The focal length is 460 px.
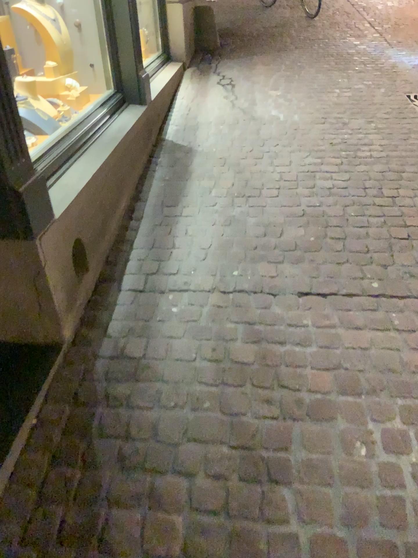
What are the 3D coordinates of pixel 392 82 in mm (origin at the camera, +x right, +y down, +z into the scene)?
(1705, -1762, 4309)

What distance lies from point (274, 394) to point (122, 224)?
4.44 ft

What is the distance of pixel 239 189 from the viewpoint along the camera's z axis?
2736 millimetres

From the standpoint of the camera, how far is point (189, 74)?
4.80 meters

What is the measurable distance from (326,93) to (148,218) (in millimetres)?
2450

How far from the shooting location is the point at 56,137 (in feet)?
7.49

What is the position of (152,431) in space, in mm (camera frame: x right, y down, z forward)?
(-175, 499, 1463)

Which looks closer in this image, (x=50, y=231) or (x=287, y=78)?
(x=50, y=231)

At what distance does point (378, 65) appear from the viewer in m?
4.77

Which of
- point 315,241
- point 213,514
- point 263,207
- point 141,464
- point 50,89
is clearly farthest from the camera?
point 50,89

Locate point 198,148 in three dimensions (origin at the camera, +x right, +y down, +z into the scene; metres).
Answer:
(-0.07, -0.87, 3.25)

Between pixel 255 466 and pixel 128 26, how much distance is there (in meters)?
2.80

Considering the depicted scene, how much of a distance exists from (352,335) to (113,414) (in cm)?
92

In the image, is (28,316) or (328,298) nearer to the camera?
(28,316)

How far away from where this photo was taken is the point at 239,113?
3.79 m

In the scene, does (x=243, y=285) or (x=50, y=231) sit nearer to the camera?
(x=50, y=231)

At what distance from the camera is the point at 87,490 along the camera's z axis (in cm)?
131

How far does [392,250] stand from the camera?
218 centimetres

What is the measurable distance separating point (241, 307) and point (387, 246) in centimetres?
81

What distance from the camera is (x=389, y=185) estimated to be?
2.69 m

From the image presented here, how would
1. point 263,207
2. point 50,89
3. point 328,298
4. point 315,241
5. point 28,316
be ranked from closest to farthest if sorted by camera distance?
point 28,316 → point 328,298 → point 315,241 → point 263,207 → point 50,89

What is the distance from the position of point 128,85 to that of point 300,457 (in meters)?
2.61

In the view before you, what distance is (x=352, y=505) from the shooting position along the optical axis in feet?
4.08
